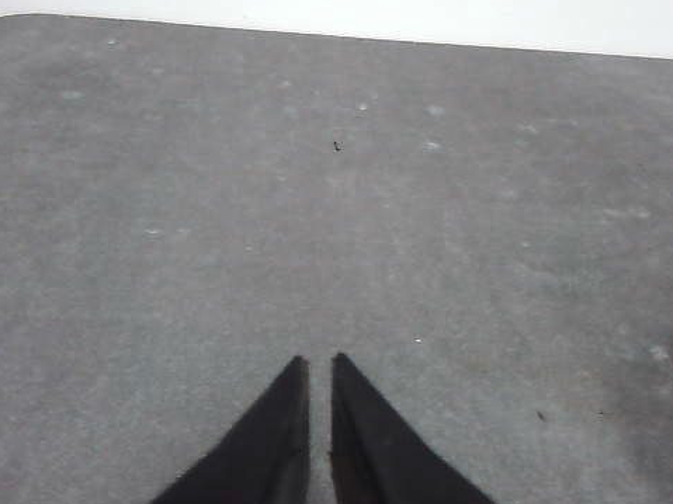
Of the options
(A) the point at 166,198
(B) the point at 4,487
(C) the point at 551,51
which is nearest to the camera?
(B) the point at 4,487

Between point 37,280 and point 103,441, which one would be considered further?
point 37,280

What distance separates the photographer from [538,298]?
34.5 centimetres

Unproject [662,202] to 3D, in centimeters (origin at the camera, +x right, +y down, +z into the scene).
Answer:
(22.6, -3.4, 44.9)

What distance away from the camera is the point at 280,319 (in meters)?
0.31

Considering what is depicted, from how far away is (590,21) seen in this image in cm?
71.3

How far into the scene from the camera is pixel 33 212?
36.6cm

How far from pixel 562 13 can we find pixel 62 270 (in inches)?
24.05

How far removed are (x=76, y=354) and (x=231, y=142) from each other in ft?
0.74

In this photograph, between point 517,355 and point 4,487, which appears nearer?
point 4,487

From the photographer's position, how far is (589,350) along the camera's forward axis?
0.32 metres

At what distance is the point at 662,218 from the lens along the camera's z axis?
43.0 cm

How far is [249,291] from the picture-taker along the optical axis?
1.070ft

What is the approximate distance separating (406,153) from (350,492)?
39.3 centimetres

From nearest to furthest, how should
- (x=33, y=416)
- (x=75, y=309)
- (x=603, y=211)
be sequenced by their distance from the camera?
(x=33, y=416), (x=75, y=309), (x=603, y=211)

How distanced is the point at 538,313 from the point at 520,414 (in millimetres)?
74

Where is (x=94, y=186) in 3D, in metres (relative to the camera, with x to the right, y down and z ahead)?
(-0.151, -0.041, 0.396)

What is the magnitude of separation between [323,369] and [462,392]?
62 mm

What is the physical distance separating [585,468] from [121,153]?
0.34 m

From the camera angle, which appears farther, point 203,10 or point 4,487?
point 203,10

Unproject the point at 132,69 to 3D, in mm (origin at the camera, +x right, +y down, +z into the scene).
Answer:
(-183, -164, 563)

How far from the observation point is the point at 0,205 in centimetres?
36.8

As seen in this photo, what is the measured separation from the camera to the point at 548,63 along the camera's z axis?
0.69 m
